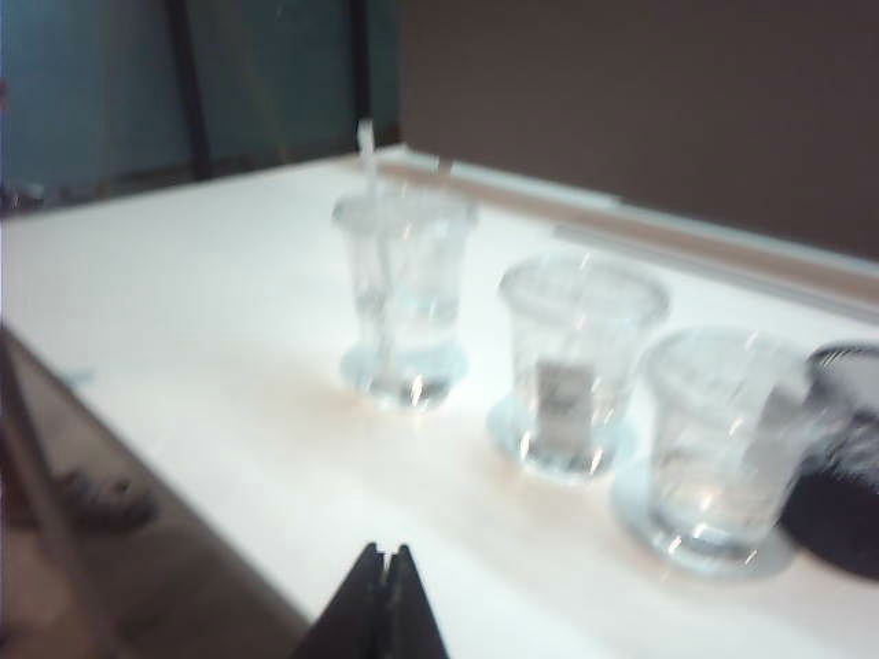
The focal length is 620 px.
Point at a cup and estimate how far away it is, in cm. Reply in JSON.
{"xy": [407, 234], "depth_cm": 37.7}
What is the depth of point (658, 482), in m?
0.33
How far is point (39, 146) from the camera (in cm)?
268.6
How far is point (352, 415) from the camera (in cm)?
44.6
